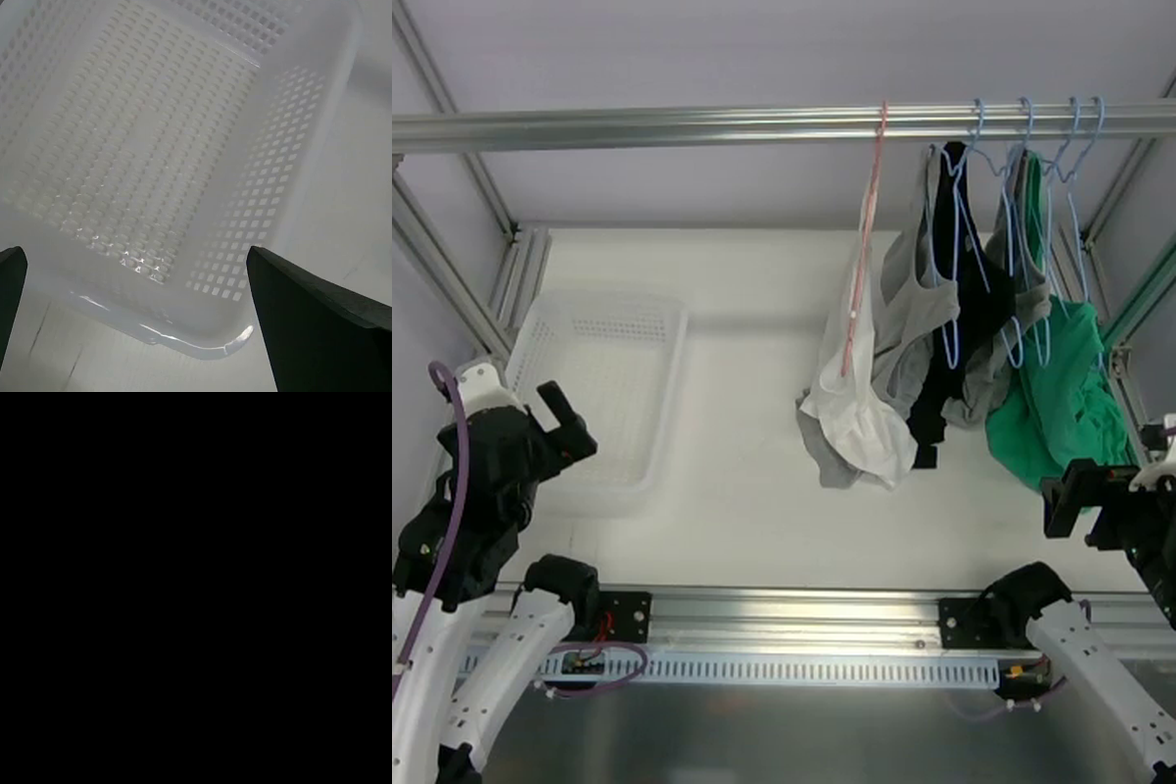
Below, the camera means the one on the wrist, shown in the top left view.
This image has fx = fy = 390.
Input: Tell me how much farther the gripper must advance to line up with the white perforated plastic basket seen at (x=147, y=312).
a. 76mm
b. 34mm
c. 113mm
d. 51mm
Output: b
